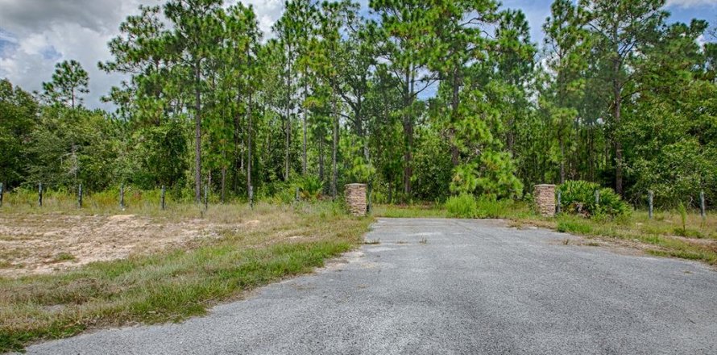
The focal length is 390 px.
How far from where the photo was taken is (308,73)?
26.1 metres

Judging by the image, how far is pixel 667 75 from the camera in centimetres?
2200

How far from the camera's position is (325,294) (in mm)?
4465

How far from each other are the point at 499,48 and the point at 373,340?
20151 mm

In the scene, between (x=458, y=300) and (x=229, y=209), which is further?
(x=229, y=209)

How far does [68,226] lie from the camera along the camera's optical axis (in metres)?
12.7

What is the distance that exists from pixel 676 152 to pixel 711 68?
377 inches

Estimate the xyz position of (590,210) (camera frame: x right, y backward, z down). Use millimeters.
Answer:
(8381, -14195, 1206)

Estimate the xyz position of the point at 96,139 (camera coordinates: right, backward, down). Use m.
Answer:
(-18.02, -27.05, -2.57)

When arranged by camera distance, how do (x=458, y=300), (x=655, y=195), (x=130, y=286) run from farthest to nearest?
(x=655, y=195) → (x=130, y=286) → (x=458, y=300)

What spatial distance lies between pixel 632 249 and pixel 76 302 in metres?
9.36

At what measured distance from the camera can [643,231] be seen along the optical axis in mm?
10914

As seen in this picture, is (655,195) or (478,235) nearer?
(478,235)

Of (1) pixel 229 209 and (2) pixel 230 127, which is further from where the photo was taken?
(2) pixel 230 127

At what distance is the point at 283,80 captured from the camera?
2920 centimetres

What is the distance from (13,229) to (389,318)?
13.3 m

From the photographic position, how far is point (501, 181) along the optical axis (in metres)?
19.4

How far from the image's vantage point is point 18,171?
93.2 ft

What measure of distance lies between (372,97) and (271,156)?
10751 millimetres

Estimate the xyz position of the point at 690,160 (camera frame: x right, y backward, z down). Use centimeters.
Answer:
(1588, -1881, -83)

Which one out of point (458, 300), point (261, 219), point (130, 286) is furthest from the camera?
point (261, 219)

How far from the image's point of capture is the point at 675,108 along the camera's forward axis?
22906 mm

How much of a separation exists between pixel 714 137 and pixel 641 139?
3898 mm
